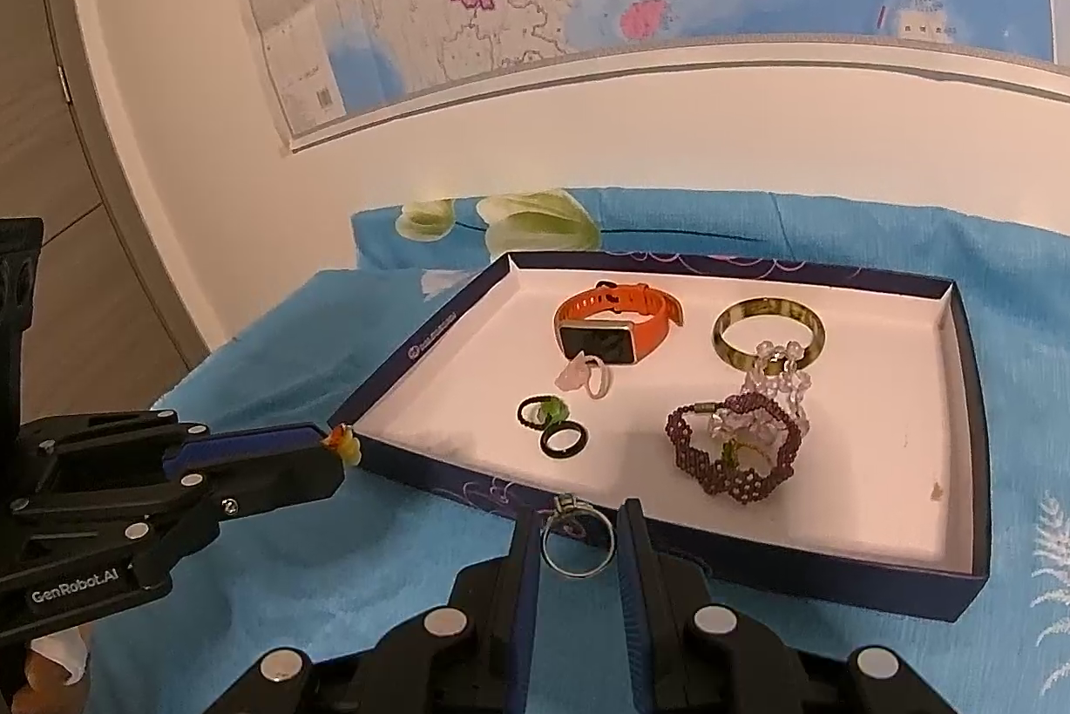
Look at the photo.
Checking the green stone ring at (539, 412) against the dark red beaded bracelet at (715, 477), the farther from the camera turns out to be the green stone ring.
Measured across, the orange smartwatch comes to 0.06 m.
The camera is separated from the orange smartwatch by 0.28 m.
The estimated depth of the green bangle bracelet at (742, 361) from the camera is 0.26 m.
